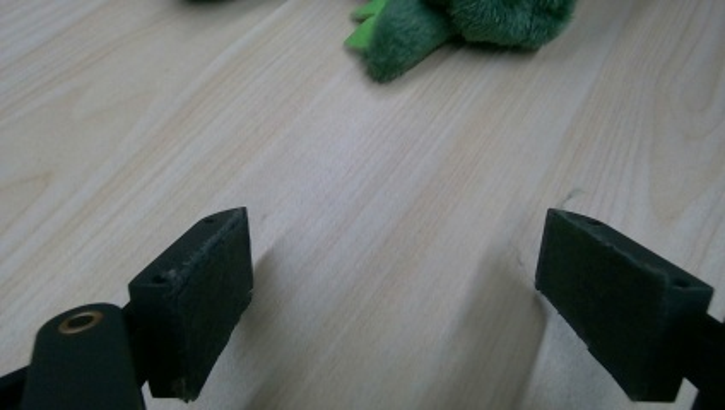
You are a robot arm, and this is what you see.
Between the green plush toy at 462,23 and point 214,79, what's the distance?
[a] 14cm
[b] 9cm
[b]

Between point 609,152 and point 607,327, what's the distance?
[a] 2cm
[b] 4cm
[c] 8cm
[d] 1cm
[c]

Between point 346,202 and point 253,339, what's the distance?
[a] 7cm
[b] 5cm
[b]

Between point 426,277 and point 684,260, what's the distance?
[a] 13cm
[b] 8cm
[c] 4cm
[b]

how far away is point 253,339 from the camera in this shot
[a] 10cm
[b] 40cm
[c] 20cm
[d] 79cm
[a]

Which has the lower depth value, the green plush toy at 462,23 or point 684,260?
[a] the green plush toy at 462,23
[b] point 684,260
[b]

Depth reading at point 609,152?
[a] 20cm
[b] 13cm
[b]

For this image, determine the depth of point 346,202.
[a] 6cm
[b] 12cm
[b]

